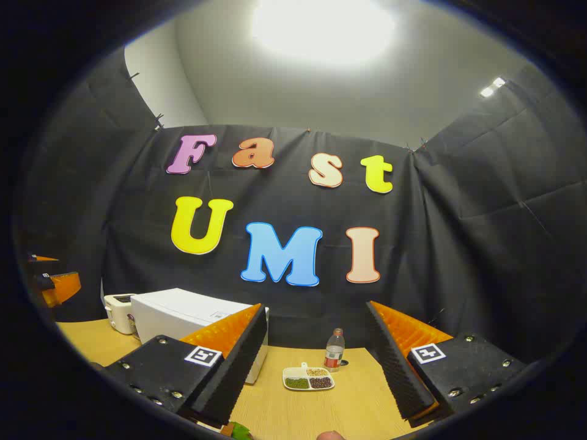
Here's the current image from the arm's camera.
**How far from the camera would you say the spot at pixel [286, 239] is?
A. 56.4 inches
B. 91.6 inches
C. 34.7 inches**
C

**Estimate depth: the spot at pixel [279, 228].
A. 15.8 inches
B. 35.3 inches
C. 23.6 inches**
B

**How much distance separates the camera from the spot at pixel [347, 343]?
A. 28.0 inches
B. 13.3 inches**
A

**What's the camera depth reading for the spot at pixel [331, 350]?
A. 6.0 inches
B. 3.3 inches
C. 10.8 inches
D. 19.5 inches**
D

